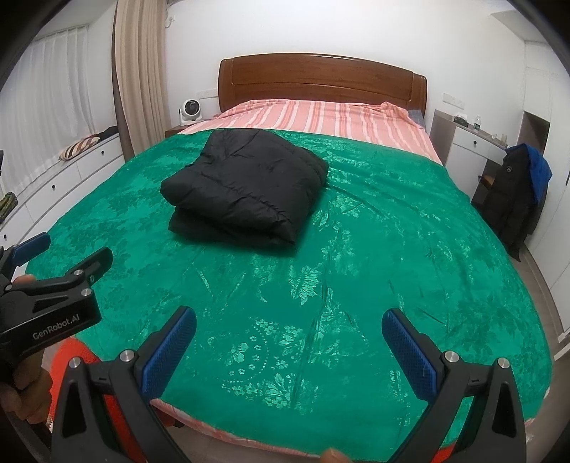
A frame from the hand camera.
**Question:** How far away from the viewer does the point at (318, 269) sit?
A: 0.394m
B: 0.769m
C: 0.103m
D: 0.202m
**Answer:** A

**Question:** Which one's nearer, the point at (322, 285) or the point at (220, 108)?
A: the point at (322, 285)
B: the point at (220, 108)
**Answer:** A

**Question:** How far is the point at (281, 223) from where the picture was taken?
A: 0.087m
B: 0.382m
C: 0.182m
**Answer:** B

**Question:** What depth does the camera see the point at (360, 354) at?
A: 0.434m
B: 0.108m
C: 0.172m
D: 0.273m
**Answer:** D

